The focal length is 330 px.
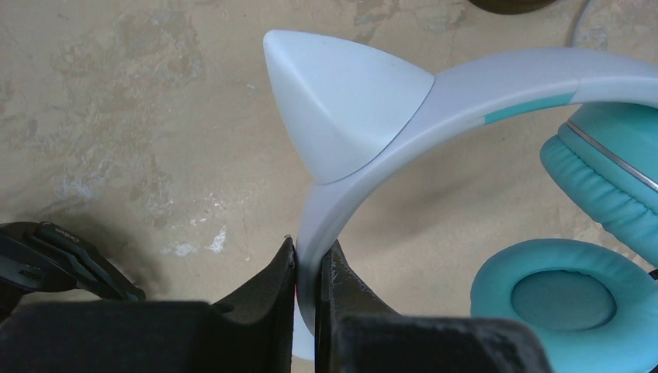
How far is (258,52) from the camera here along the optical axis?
1.074 ft

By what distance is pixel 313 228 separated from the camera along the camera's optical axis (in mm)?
109

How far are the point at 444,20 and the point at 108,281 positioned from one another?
401 millimetres

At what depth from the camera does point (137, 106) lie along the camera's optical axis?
1.079 feet

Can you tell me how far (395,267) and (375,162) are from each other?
272mm

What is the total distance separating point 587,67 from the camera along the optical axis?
0.291 feet

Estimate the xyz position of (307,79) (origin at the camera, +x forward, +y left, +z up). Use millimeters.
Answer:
(94, 7, 31)

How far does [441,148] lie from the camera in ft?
1.107

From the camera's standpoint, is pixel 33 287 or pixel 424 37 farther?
pixel 424 37

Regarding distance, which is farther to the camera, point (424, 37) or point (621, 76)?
point (424, 37)

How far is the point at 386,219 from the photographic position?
0.342 m

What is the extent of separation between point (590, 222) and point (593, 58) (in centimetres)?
32.9

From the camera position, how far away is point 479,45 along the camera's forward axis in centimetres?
33.0

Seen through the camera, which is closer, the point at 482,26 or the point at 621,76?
the point at 621,76

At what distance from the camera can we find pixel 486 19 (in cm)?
32.9

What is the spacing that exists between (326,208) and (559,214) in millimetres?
338

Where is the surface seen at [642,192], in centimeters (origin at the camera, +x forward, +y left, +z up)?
(10.0, -9.4, -0.1)

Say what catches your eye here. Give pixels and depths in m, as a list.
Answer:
- white headband [465, 85]: 0.093 m
